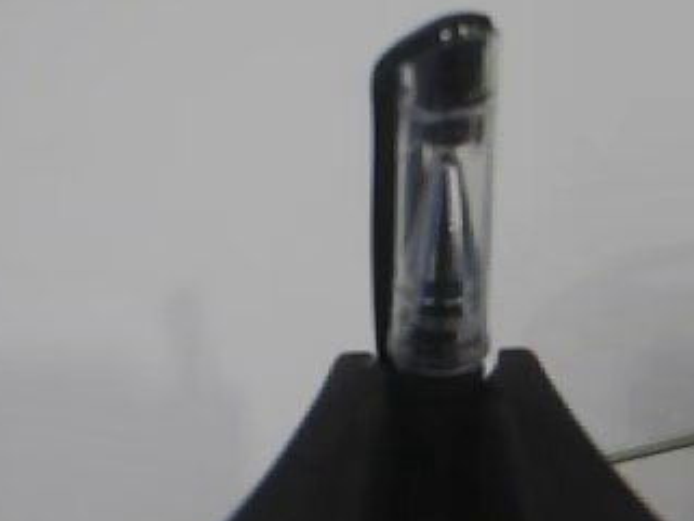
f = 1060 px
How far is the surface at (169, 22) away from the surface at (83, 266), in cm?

13.8 centimeters

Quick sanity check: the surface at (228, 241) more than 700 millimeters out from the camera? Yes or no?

no

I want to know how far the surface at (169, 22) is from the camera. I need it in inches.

19.2 inches

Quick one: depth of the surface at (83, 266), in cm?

40.8 centimeters

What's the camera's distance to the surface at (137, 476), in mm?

352 millimeters

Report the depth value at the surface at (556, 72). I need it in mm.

442 millimeters

